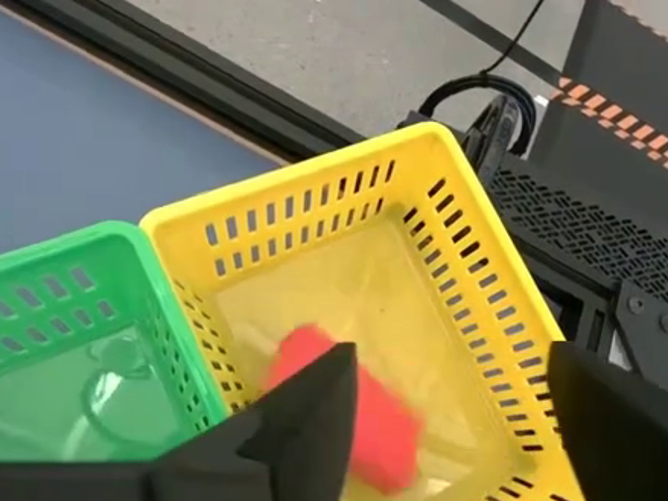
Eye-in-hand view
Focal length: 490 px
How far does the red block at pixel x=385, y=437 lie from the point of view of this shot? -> 18.0 centimeters
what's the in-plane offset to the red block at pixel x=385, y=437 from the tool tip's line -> Left: 1.8 centimeters and down: 6.2 centimeters
